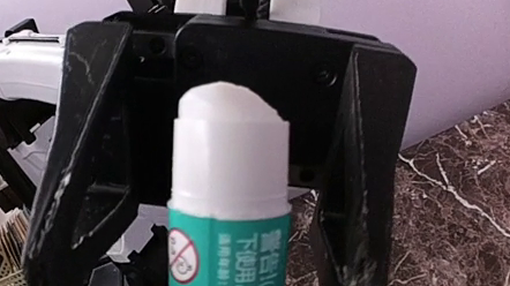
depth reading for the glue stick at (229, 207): 6.0 cm.
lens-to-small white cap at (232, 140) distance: 6.0 cm.
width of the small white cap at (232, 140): 1.8 cm.
